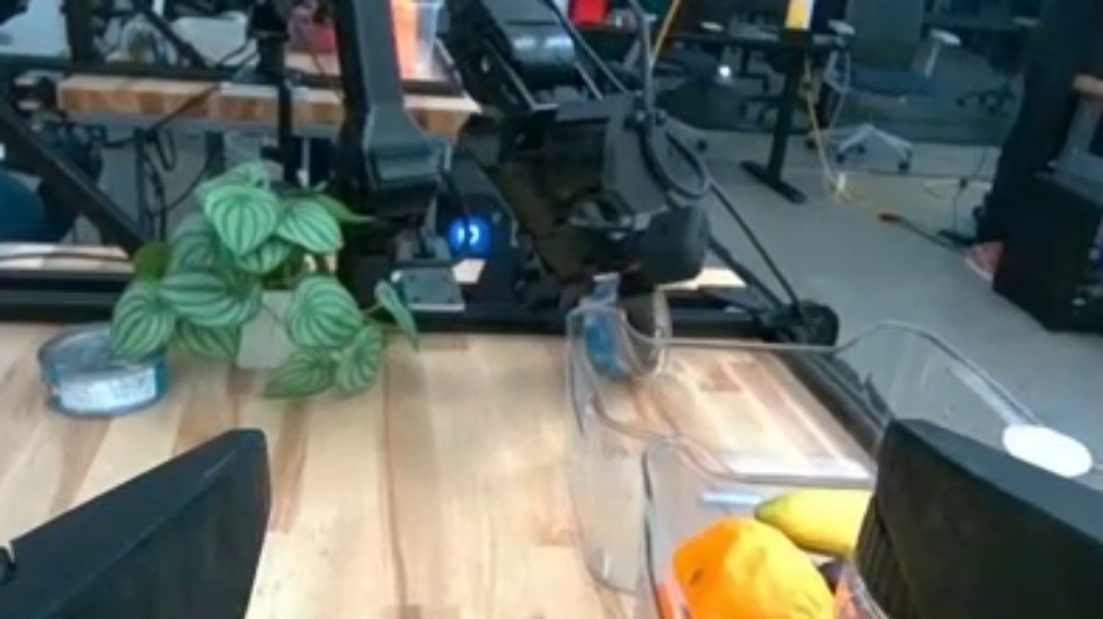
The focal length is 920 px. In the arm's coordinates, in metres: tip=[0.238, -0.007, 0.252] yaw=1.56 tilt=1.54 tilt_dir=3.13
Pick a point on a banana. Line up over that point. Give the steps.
Banana: at (817, 513)
Where the gripper would land: below the picture
Offset right in the picture ~ 0.146 m
Offset up in the picture ~ 0.280 m
Picture right, in the arm's axes = (cos(yaw), sin(yaw)) = (cos(1.56), sin(1.56)) = (0.011, 1.000)
Picture up, in the arm's axes = (-sin(yaw), cos(yaw)) = (-1.000, 0.011)
Move = offset right * picture right + offset up * picture up = 0.146 * (0.011, 1.000) + 0.280 * (-1.000, 0.011) = (-0.278, 0.149) m
Target = tip + move = (0.238, -0.007) + (-0.278, 0.149) = (-0.040, 0.142) m
Distance to move = sqrt((-0.278)**2 + 0.149**2) = 0.315 m
Already lined up (within 0.02 m)? 0.315 >= 0.02, so no
